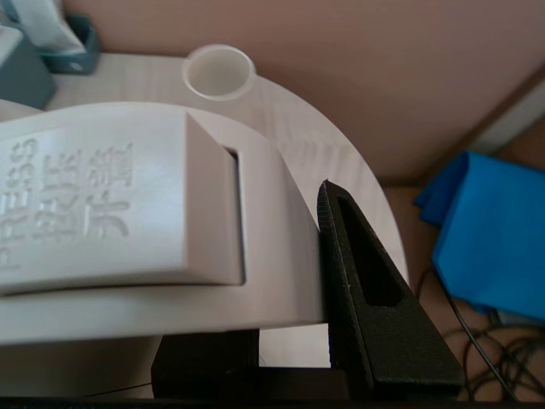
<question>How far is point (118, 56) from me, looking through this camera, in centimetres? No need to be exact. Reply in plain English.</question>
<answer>From the viewpoint of this photo, point (118, 56) is 52 centimetres away.</answer>
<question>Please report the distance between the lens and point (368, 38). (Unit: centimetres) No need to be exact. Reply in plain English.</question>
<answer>In this image, the depth of point (368, 38) is roughly 50 centimetres.</answer>
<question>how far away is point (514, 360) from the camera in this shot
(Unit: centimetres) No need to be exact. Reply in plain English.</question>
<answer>The estimated depth of point (514, 360) from the camera is 64 centimetres.</answer>
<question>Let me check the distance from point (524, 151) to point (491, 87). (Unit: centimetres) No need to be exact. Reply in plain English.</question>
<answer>Going straight from point (524, 151) to point (491, 87) covers 14 centimetres.</answer>
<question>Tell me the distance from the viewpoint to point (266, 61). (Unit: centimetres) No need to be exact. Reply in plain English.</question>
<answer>The camera is separated from point (266, 61) by 55 centimetres.</answer>
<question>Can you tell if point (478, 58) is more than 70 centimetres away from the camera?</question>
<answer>no</answer>
